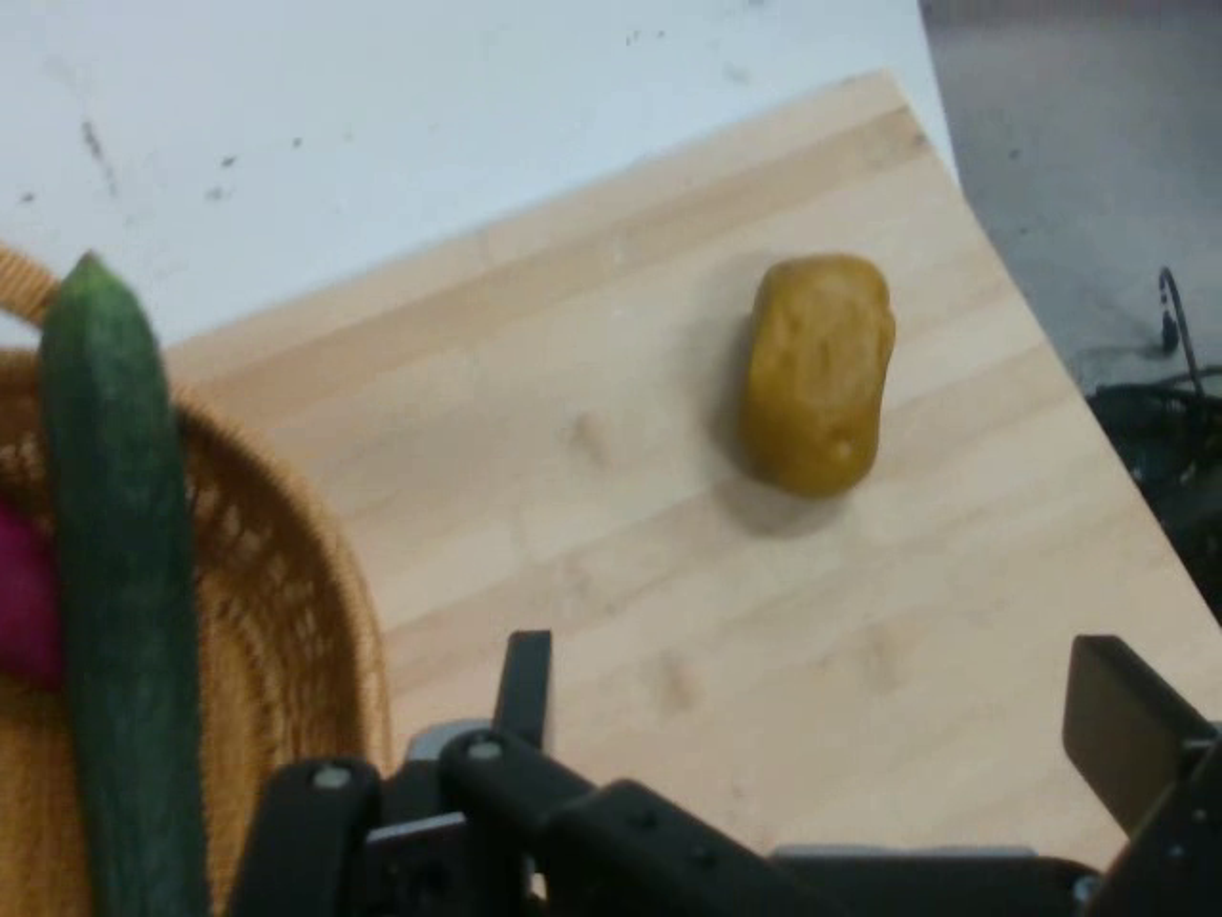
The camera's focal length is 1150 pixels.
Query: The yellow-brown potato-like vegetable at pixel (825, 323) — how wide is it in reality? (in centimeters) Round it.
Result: 5 cm
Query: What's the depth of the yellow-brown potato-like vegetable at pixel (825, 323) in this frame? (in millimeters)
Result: 427 mm
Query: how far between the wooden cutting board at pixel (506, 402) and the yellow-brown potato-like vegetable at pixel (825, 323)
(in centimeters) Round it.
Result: 13 cm
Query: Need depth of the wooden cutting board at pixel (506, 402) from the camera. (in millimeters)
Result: 465 mm
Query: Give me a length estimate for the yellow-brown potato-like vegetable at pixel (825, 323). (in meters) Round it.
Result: 0.09 m
